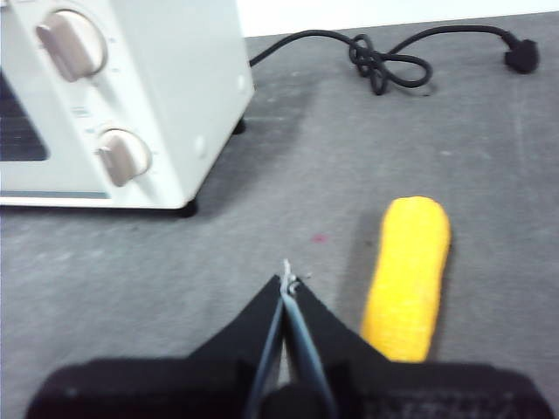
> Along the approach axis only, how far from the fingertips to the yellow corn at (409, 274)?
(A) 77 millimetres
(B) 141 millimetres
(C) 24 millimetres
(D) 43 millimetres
A
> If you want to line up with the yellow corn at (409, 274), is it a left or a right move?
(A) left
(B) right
B
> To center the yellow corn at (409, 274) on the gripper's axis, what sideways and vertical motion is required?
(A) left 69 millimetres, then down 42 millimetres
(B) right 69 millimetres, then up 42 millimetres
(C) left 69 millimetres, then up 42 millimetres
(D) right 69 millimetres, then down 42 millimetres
D
